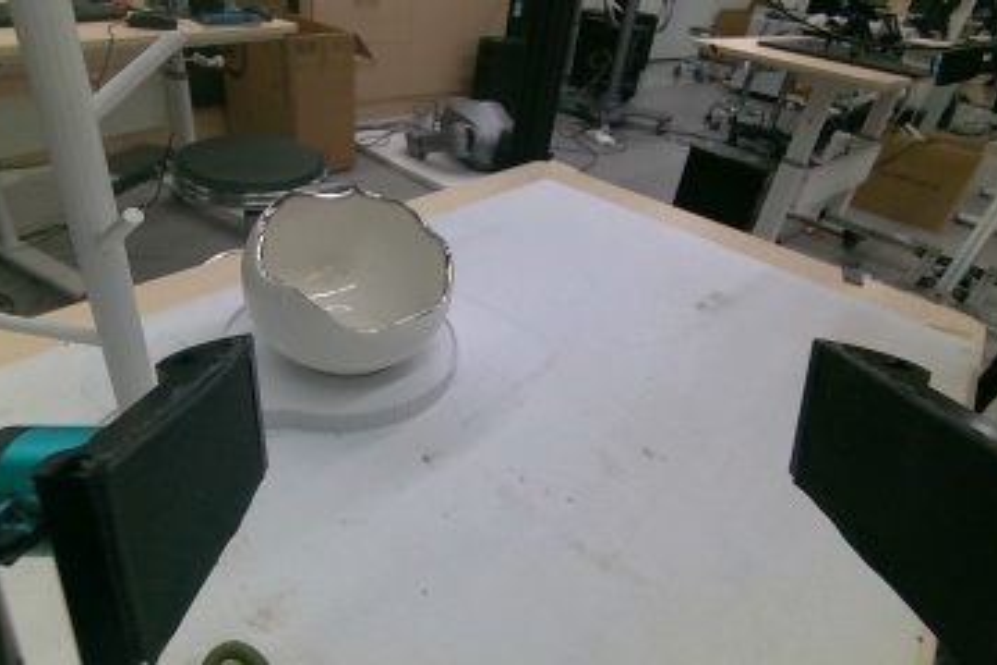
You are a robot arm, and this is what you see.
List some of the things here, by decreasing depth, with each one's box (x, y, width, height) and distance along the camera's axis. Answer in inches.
1. black computer tower: [568, 11, 91, 92]; 151.0 in
2. black computer tower: [471, 36, 55, 80]; 123.7 in
3. cardboard box: [853, 133, 130, 100]; 101.7 in
4. cardboard box: [224, 14, 147, 158]; 89.0 in
5. black computer tower: [673, 141, 102, 92]; 86.5 in
6. white desk: [695, 39, 216, 202]; 79.1 in
7. black round stool: [172, 136, 155, 77]; 49.2 in
8. white ceramic bowl: [241, 188, 213, 186]; 17.2 in
9. white round base: [255, 321, 202, 111]; 15.0 in

